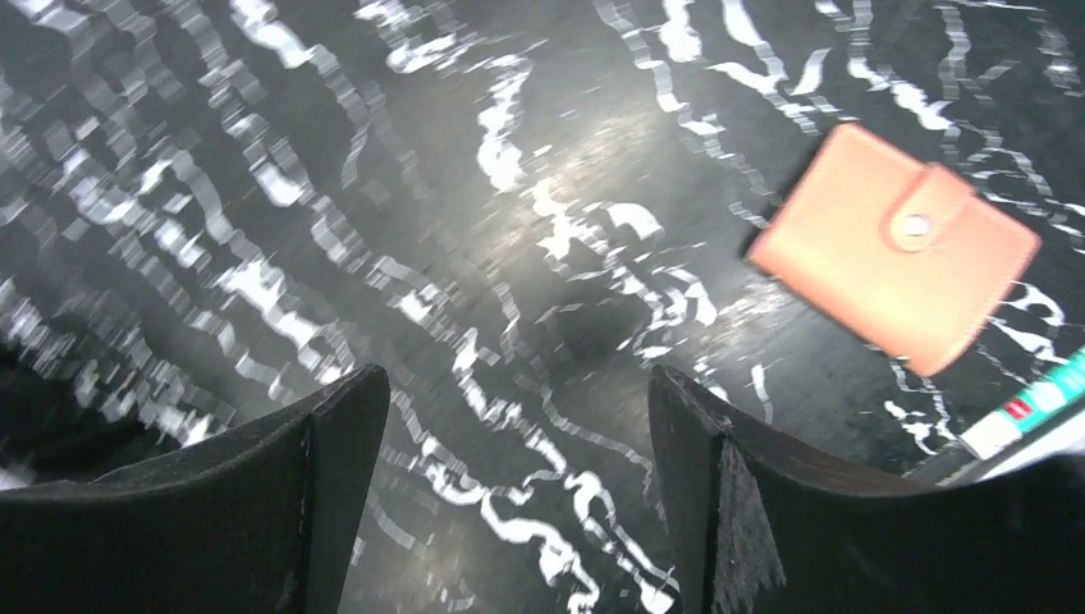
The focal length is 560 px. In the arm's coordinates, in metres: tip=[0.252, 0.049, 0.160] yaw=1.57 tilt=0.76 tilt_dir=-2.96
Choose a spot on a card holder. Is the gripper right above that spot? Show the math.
Card holder: pixel (883, 250)
Spot straight below the gripper: (571, 311)
Error right in the picture ≈ 0.147 m
Error up in the picture ≈ 0.033 m
Picture right, in the arm's axes = (cos(yaw), sin(yaw)) = (cos(1.57), sin(1.57)) = (0.001, 1.000)
Picture up, in the arm's axes = (-sin(yaw), cos(yaw)) = (-1.000, 0.001)
Move = error right × picture right + error up × picture up = 0.147 × (0.001, 1.000) + 0.033 × (-1.000, 0.001) = (-0.033, 0.147) m
New position = tip + move = (0.252, 0.049) + (-0.033, 0.147) = (0.219, 0.196) m
Distance to move = √((-0.033)² + 0.147²) = 0.151 m
Lined up (within 0.02 m)? 0.151 ≥ 0.02, so no
